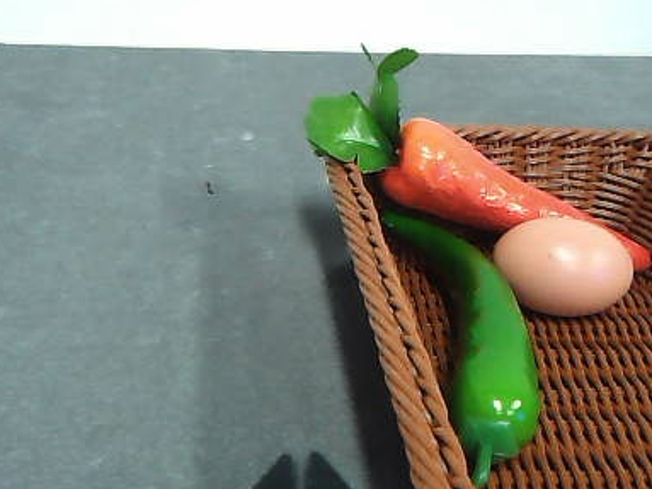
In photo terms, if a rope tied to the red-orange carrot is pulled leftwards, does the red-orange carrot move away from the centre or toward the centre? toward the centre
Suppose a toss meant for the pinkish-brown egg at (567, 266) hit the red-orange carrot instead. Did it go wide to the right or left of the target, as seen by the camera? left
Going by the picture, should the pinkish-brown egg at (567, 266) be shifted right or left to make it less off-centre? left
